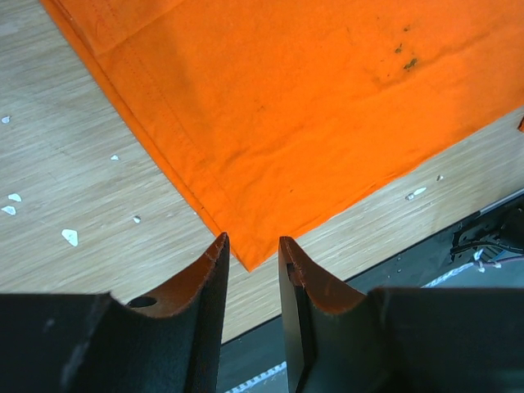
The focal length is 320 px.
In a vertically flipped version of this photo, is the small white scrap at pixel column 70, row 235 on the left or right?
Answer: left
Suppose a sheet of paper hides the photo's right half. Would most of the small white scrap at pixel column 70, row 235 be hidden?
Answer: no
